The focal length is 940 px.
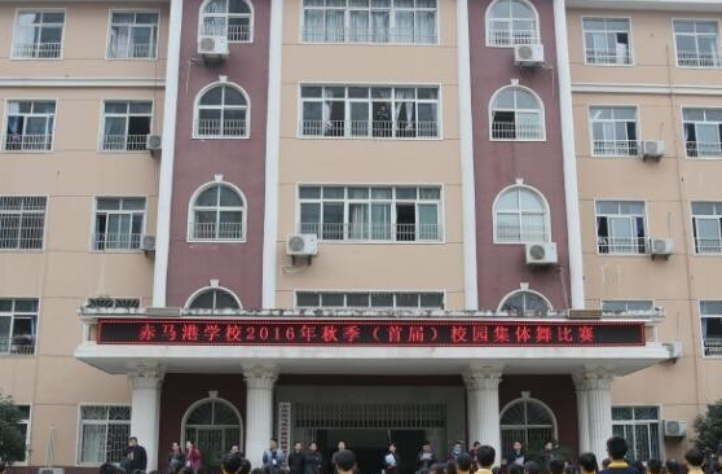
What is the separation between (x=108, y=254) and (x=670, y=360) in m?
13.7

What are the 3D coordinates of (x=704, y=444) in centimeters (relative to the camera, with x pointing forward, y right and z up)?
(2068, 763, -461)

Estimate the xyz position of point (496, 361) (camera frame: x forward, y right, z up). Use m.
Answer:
(19.43, 2.81, -2.60)

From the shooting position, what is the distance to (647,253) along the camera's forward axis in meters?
22.9

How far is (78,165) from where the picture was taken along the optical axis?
23.2 meters

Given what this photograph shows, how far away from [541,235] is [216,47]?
29.1 feet

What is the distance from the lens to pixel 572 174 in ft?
72.7

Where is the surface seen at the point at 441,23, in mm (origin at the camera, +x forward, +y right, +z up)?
(23382, 2007, 5275)

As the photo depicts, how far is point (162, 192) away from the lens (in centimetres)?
2174

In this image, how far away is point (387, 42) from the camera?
23282 mm

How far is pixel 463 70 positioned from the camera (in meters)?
22.9

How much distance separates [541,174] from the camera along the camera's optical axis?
22.3m

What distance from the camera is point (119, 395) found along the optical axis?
2145 centimetres

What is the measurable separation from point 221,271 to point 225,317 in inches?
97.7

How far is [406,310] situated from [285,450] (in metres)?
4.48

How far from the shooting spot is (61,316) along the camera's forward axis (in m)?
22.1

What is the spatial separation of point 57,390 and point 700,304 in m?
15.4

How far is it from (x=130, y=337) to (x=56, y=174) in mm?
6168
